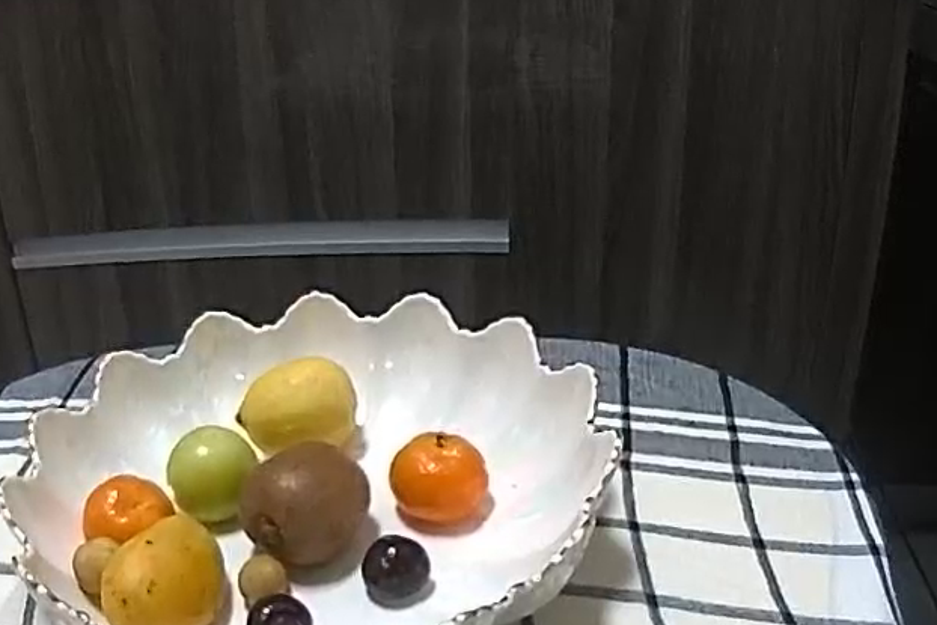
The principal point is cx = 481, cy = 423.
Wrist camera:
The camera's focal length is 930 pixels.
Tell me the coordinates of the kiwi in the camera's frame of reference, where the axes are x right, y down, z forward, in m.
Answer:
(-0.085, 0.023, 0.403)
